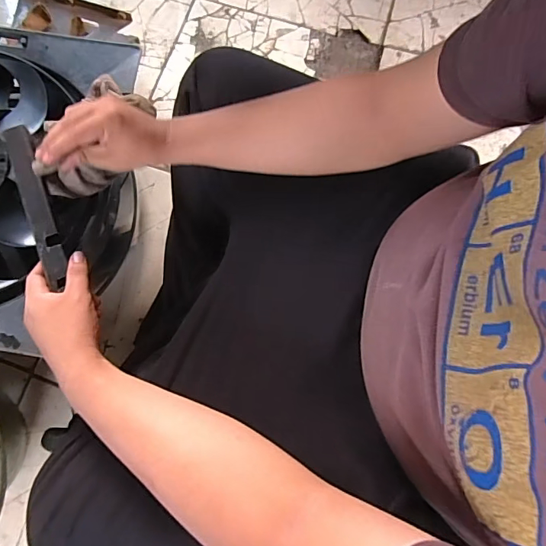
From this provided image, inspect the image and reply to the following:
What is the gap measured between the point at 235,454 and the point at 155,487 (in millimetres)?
75

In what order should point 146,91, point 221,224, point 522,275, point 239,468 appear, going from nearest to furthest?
point 522,275 < point 239,468 < point 221,224 < point 146,91

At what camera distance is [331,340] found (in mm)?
477

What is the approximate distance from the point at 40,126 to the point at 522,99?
55.9 centimetres

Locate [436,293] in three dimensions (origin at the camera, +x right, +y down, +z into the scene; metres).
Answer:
(0.116, 0.011, 0.367)

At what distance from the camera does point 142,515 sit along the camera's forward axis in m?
0.443

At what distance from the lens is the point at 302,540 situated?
35.7cm

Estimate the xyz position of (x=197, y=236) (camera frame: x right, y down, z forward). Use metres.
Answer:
(-0.112, -0.054, 0.633)

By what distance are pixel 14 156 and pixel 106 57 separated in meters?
0.232

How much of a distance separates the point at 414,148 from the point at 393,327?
200 millimetres

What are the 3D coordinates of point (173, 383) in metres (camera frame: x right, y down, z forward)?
(-0.106, 0.111, 0.467)

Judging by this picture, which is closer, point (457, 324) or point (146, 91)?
point (457, 324)

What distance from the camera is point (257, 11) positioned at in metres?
0.869

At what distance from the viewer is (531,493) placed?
0.260m

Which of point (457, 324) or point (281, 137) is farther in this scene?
point (281, 137)

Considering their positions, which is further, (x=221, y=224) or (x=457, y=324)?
(x=221, y=224)

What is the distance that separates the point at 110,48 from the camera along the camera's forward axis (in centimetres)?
60.6

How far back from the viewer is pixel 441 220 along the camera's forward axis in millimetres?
398

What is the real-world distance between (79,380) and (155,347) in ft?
0.480

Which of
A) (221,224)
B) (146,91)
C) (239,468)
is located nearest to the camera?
(239,468)

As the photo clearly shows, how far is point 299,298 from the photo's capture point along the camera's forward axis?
1.613 ft

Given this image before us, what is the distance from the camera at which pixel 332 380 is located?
1.513ft

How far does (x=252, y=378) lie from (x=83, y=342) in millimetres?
172
